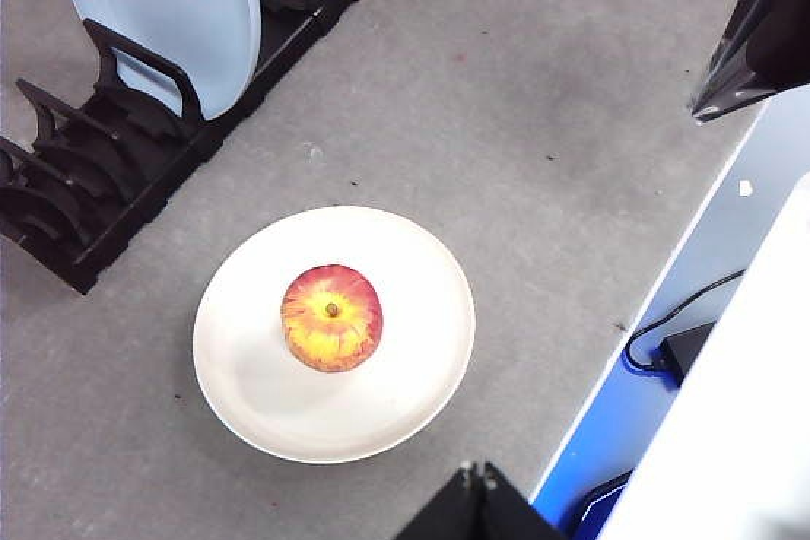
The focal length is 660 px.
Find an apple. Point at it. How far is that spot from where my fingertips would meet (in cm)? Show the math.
Where the fingertips would meet: at (477, 485), depth ≈ 13.3 cm
Apple: at (332, 313), depth ≈ 46.0 cm
Forward = object depth - fingertip depth = 46.0 - 13.3 = 32.7 cm
Right of the fingertips ≈ -10.1 cm
Down from the fingertips ≈ -5.3 cm
Straight-line distance = sqrt(forward^2 + right^2 + down^2) = sqrt(32.7^2 + (-10.1)^2 + (-5.3)^2) = 34.6 cm
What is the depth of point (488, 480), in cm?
11.9
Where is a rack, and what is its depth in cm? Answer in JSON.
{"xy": [108, 159], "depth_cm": 53.2}
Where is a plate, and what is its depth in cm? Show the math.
Location: (297, 412)
Opposite edges: (193, 335), (473, 335)
Size in pixels = 473 - 193 = 280 px
Physical size ≈ 20.3 cm
Distance from the camera = focal length * physical size / size in pixels = 660 * 20.3 / 280 = 47.9 cm
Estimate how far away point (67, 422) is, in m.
0.483
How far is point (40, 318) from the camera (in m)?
0.514
